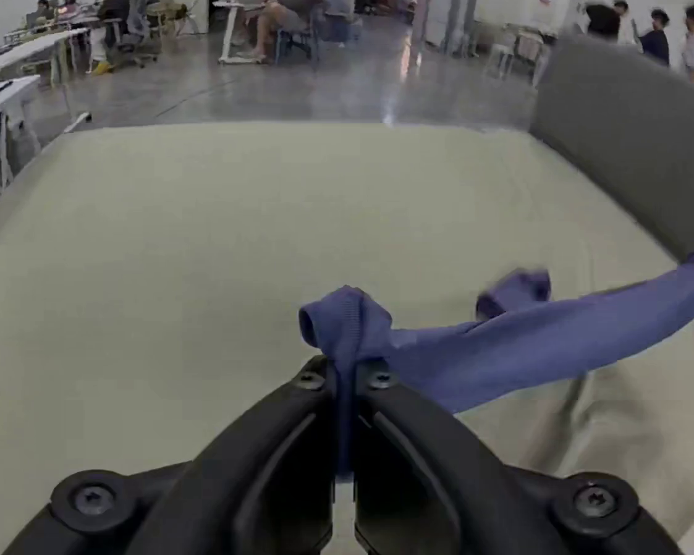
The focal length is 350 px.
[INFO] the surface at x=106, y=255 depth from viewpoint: 0.63 m
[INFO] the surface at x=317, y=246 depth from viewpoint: 0.72 m
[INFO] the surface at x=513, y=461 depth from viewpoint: 0.43 m
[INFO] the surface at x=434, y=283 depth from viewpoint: 0.67 m
